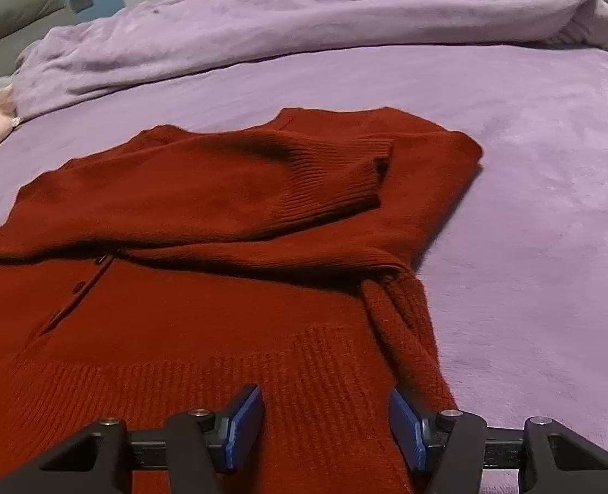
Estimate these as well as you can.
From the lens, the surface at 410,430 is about 0.097 meters away.
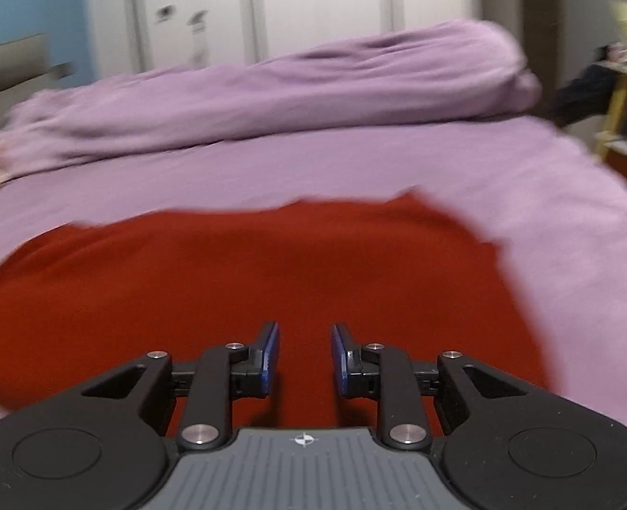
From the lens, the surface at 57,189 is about 0.530 meters away.
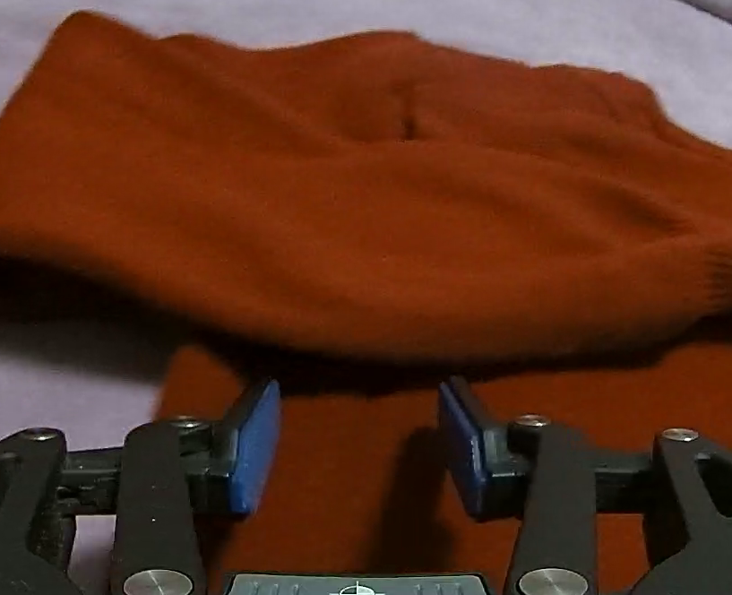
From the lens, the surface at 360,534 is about 0.141 meters away.
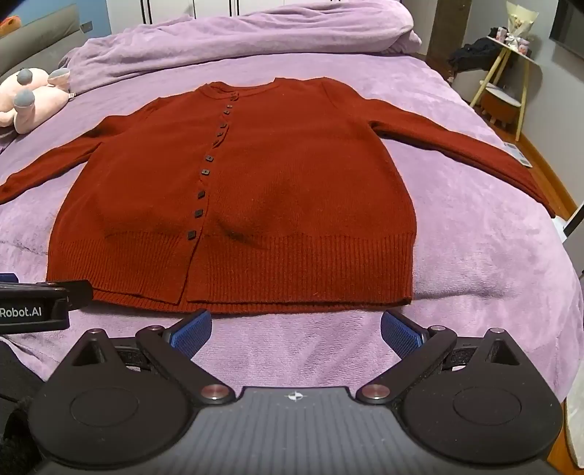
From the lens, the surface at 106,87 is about 0.674 meters away.
